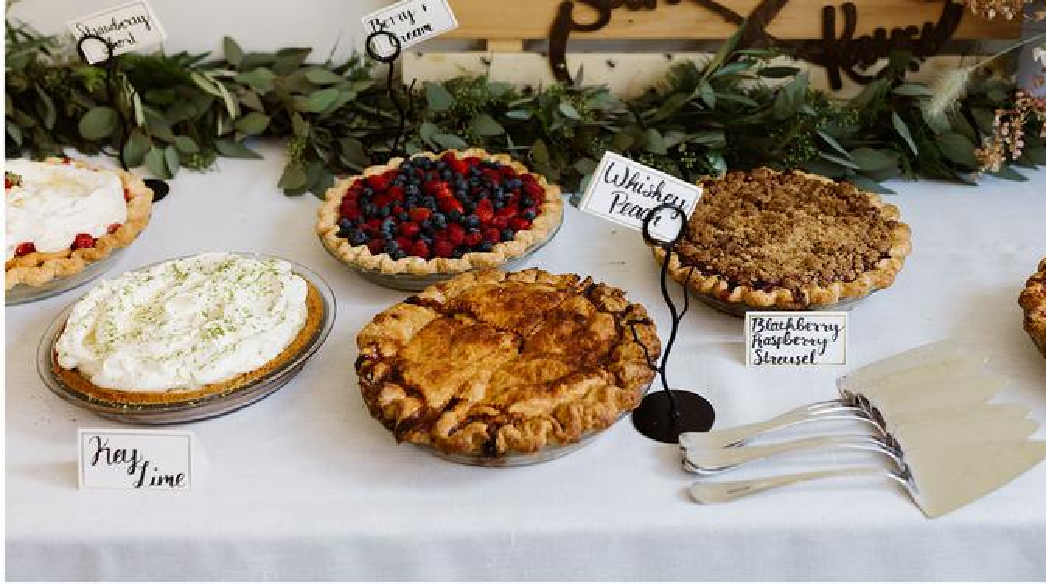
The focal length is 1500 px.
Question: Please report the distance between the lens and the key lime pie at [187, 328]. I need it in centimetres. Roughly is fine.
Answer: 127

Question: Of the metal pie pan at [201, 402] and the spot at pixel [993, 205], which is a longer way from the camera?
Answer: spot at pixel [993, 205]

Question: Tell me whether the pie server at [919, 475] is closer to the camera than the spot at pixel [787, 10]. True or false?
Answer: True.

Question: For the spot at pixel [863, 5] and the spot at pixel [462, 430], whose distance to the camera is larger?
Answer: spot at pixel [863, 5]

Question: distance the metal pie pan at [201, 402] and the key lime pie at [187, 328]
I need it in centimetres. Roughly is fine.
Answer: 8

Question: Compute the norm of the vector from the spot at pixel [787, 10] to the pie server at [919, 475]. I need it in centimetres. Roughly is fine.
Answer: 72

